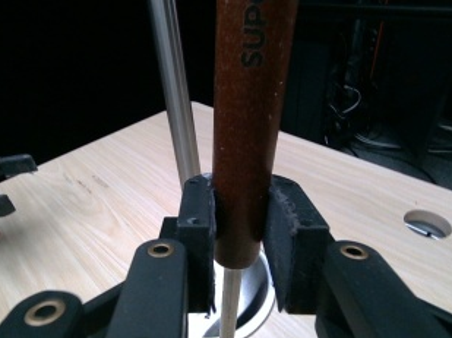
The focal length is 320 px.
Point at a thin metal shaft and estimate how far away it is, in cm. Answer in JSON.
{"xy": [171, 65], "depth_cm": 21.5}
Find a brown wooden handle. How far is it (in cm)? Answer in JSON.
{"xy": [253, 22], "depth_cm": 6.8}
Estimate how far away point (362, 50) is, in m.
1.59
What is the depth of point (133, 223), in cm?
43.5
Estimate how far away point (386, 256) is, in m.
0.35
